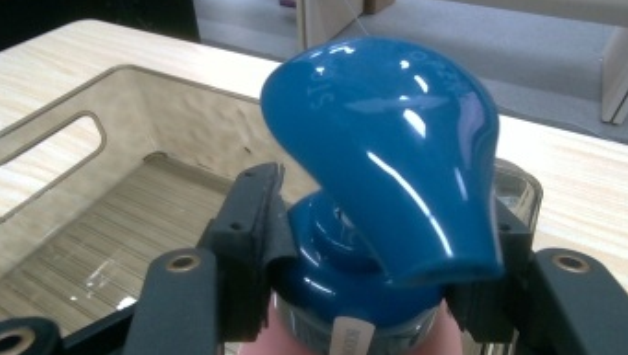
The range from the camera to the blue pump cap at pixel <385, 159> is 0.057 m.
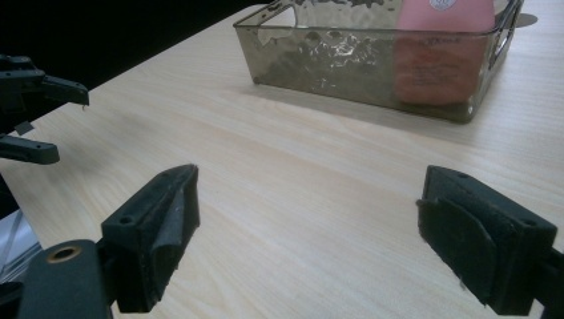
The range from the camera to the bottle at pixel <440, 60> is 0.216 m.
